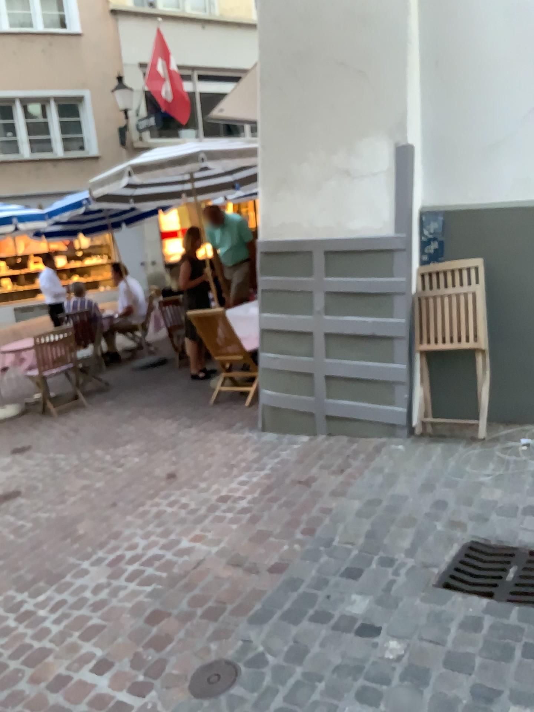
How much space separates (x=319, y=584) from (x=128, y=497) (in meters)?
1.68

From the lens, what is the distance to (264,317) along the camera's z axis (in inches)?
168

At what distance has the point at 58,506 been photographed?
381 cm

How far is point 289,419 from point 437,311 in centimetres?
133

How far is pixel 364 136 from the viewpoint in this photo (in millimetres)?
3596

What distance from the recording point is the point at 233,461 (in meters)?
3.94

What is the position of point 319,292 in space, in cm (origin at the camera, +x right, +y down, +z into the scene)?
(36, -37, 394)

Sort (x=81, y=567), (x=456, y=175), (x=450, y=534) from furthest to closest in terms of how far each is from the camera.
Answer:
(x=456, y=175)
(x=81, y=567)
(x=450, y=534)

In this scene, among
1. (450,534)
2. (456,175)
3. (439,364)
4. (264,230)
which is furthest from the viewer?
(264,230)

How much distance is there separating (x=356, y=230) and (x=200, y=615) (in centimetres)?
239

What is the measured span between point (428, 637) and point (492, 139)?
2.62 metres

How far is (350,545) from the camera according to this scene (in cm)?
265

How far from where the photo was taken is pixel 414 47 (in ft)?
11.2

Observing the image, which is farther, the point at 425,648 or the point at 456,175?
the point at 456,175

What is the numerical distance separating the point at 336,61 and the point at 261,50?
1.86 ft

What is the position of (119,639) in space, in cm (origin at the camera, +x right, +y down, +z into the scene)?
(-57, 114, 234)

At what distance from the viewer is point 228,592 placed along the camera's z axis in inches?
98.0

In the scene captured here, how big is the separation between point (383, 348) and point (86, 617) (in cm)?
225

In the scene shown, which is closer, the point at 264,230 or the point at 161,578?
the point at 161,578

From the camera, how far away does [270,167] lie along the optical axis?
13.2ft

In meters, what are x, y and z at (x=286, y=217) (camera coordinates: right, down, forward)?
(0.14, -0.88, 4.00)

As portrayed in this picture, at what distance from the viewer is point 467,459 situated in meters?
3.29

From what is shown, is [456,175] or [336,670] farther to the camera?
[456,175]
